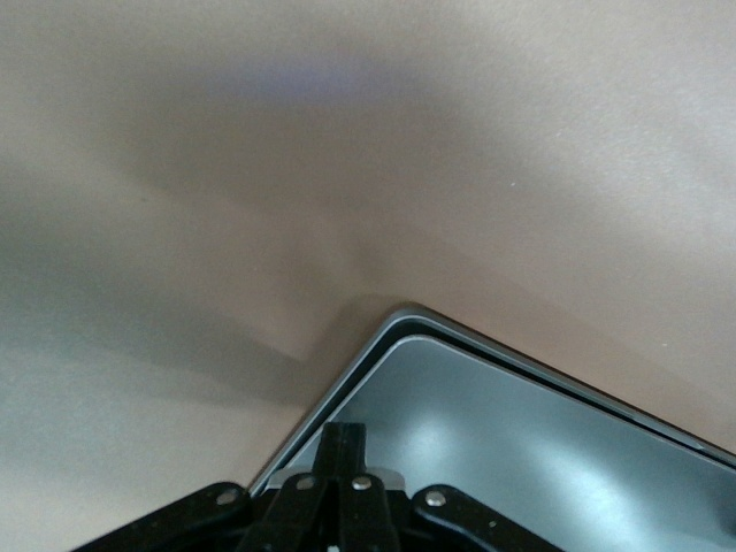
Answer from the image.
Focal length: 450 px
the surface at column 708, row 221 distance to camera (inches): 6
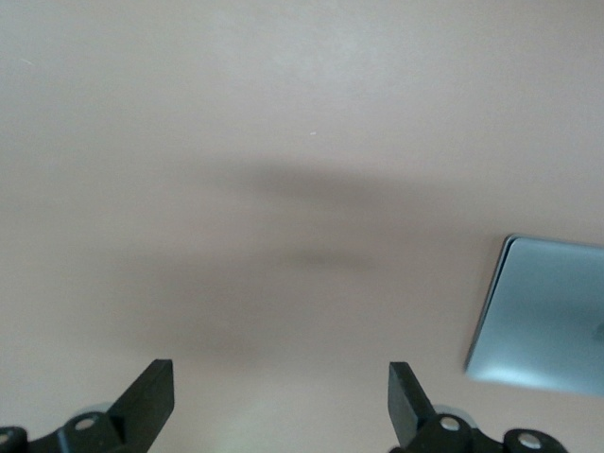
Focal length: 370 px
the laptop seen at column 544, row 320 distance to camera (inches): 18
